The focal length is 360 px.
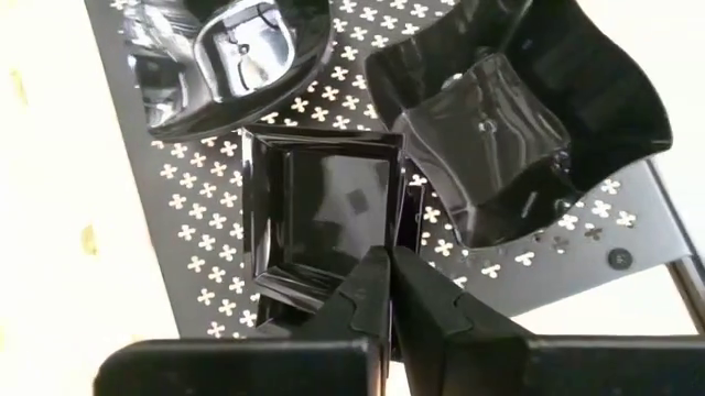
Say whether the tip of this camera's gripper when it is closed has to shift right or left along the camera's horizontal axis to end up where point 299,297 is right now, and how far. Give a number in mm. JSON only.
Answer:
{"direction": "left", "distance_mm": 31}

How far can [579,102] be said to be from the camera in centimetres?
14.1

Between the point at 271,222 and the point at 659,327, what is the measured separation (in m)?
0.333

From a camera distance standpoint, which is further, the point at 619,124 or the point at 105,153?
the point at 105,153

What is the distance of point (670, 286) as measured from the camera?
292 mm

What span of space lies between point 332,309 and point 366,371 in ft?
0.104

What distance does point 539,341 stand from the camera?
0.115 feet

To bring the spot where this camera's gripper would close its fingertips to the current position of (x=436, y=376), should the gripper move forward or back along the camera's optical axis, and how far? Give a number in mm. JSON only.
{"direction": "back", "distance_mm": 46}

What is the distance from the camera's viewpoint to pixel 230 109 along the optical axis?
15.6cm

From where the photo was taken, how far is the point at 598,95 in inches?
5.32

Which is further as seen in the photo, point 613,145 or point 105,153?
point 105,153

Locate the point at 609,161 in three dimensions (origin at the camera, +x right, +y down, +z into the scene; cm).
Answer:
(9.4, -1.4, 13.3)

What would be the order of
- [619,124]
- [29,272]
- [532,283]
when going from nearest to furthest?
[619,124]
[532,283]
[29,272]

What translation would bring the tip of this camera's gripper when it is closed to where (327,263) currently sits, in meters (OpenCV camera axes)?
(-0.022, 0.006, 0.025)

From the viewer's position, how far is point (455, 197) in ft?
0.515

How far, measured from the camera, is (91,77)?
1.155 ft

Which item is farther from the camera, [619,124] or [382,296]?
[619,124]

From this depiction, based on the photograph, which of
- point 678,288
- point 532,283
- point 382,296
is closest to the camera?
point 382,296

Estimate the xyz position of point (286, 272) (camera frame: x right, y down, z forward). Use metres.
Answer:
(-0.027, 0.027, 0.133)

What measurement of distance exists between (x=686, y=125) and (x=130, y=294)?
516mm

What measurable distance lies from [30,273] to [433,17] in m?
0.412

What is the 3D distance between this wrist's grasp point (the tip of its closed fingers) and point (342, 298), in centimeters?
4.1

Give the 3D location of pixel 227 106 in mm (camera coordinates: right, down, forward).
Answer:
(-59, -42, 159)

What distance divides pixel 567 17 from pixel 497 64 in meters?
0.033

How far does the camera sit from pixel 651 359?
1.39 inches

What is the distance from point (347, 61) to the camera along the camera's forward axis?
0.571 feet

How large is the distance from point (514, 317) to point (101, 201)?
14.35 inches
